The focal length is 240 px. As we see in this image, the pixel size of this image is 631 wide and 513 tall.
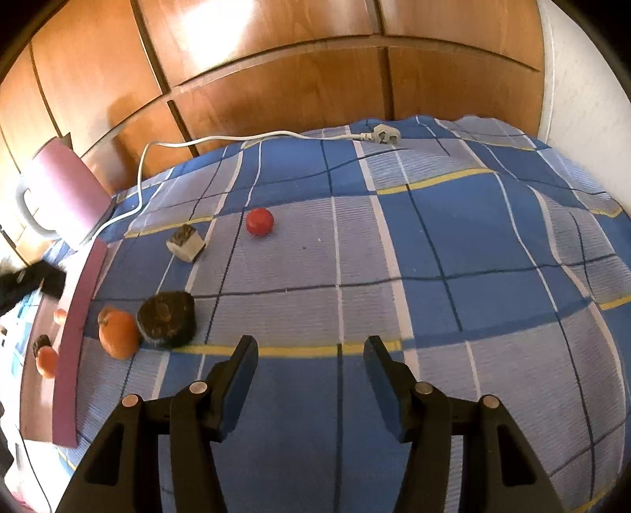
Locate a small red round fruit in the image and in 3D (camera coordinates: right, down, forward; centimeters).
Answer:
[259, 222], at (-4.4, -4.6, 20.6)

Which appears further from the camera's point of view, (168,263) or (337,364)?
(168,263)

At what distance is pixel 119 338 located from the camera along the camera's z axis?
143mm

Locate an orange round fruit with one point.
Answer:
(117, 334)

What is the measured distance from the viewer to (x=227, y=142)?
15.02 inches

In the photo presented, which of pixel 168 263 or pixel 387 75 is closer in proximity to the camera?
pixel 168 263

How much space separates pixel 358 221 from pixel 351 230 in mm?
13

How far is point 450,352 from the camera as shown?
4.73 inches

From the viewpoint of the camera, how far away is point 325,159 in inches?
10.16

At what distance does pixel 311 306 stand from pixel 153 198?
35.9cm

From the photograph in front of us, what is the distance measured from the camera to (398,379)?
7.8 centimetres

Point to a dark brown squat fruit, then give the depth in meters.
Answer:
(168, 320), 0.149 meters

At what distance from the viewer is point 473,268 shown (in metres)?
0.152

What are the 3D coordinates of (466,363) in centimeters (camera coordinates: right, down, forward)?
(9.1, 5.1, 11.3)

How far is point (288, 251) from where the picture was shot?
0.198 meters

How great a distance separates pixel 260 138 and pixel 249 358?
35.8 centimetres

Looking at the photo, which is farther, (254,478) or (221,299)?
(221,299)

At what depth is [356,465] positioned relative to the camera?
9.3cm

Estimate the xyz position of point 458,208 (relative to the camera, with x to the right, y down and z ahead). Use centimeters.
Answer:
(13.6, -6.1, 18.7)

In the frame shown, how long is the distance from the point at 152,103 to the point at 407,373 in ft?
1.844
